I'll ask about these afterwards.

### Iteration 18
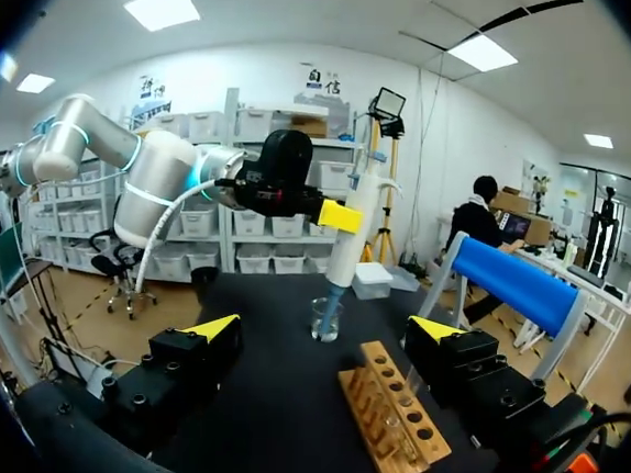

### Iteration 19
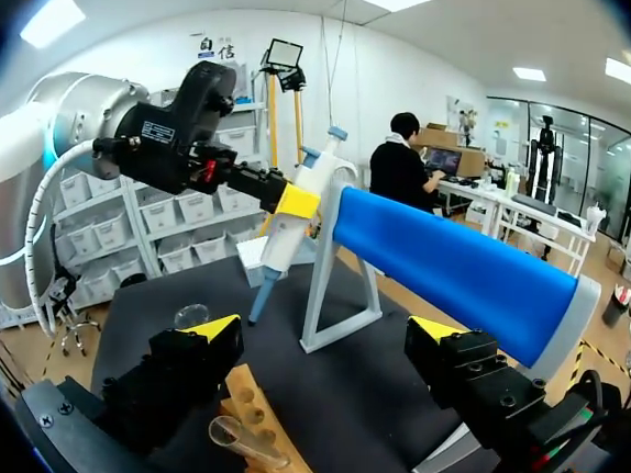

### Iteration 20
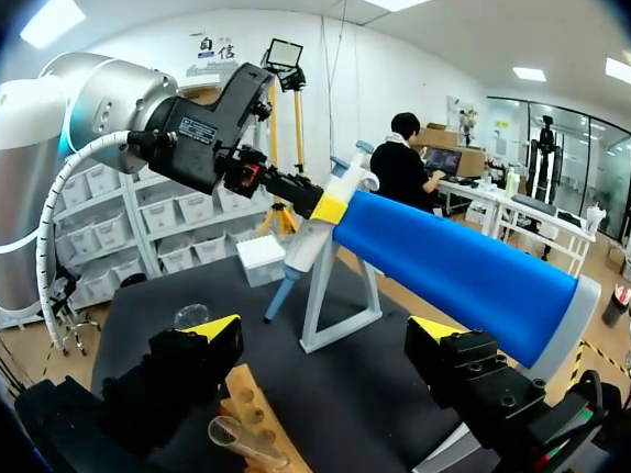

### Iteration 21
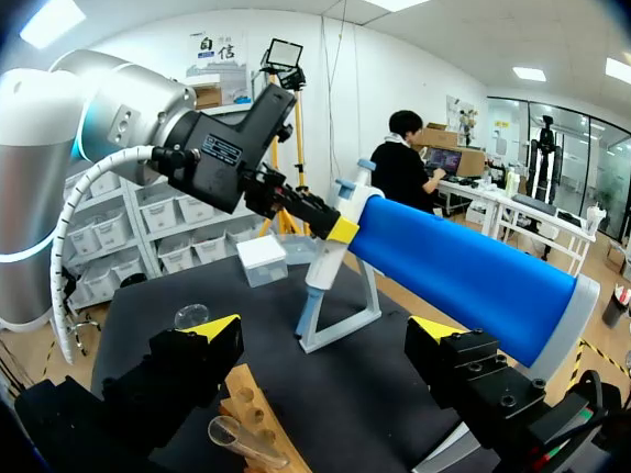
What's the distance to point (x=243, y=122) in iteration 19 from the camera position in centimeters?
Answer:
192.1 centimetres
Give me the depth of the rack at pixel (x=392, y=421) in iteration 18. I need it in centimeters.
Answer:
25.5 centimetres
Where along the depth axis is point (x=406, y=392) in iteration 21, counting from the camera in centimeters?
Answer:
26.7 centimetres
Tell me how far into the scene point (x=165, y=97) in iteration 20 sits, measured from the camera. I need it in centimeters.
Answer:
13.5 centimetres
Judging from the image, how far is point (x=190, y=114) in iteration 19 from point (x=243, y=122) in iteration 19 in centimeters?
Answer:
212.0 centimetres
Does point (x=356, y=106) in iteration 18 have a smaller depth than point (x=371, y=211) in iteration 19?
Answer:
No
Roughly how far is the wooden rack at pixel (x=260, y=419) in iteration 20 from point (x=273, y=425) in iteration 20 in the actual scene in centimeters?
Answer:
1.9 centimetres
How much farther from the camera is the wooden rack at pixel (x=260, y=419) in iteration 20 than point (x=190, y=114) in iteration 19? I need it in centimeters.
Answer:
5.1 centimetres
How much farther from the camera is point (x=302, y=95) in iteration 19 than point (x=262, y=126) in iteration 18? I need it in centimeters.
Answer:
42.3 centimetres
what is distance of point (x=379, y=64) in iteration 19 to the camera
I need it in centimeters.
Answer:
234.9 centimetres
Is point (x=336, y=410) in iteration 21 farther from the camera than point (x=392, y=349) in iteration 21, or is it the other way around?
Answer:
Point (x=392, y=349) in iteration 21
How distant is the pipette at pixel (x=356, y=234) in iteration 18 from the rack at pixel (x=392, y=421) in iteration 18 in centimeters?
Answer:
29.7 centimetres
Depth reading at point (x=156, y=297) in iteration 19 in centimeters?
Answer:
49.9 centimetres
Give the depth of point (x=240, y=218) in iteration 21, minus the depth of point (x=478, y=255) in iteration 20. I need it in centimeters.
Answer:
195.9 centimetres
